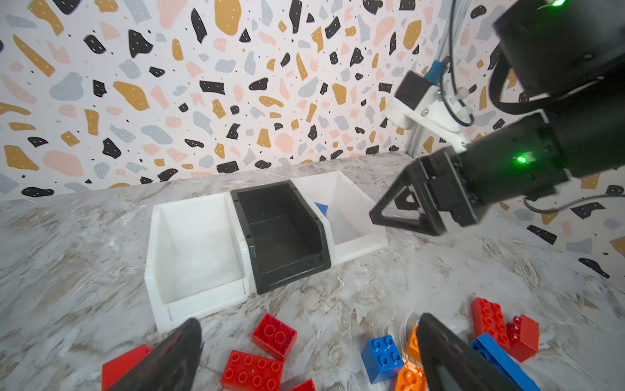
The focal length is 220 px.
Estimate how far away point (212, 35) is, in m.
0.457
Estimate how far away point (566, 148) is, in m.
0.149
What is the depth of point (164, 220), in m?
0.364
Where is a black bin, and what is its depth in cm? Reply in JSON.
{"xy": [283, 228], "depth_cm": 45.0}
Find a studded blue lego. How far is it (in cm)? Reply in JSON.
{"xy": [381, 354], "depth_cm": 25.4}
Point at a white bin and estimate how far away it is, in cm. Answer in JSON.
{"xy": [198, 266], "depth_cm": 36.6}
